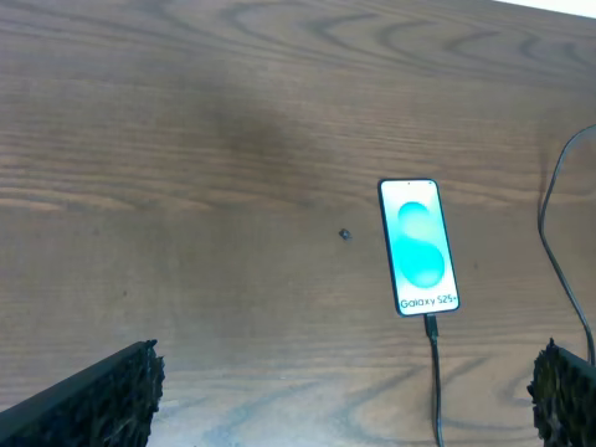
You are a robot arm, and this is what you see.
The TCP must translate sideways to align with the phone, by 7.5 centimetres to the right.
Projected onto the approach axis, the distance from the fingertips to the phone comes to 34.9 centimetres.
